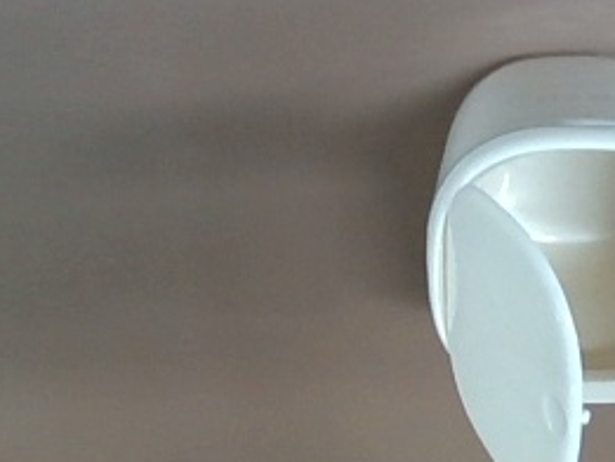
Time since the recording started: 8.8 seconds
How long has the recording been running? 8.8 seconds
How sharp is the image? It is somewhat soft and grainy, though the main shapes are still clear.
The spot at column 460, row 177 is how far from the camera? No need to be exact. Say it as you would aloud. Thirty-seven centimetres
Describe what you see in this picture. A white container with rounded corners sits at the right edge of the view, partly cut off, on a plain brownish-grey surface. Its lid is tilted open, showing a pale cream interior. The rest of the surface is empty.
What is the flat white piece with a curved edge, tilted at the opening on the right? It appears to be a lid that has been tilted open.
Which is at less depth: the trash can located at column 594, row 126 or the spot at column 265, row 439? The trash can located at column 594, row 126
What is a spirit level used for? It is used to check whether a surface is perfectly horizontal or vertical.
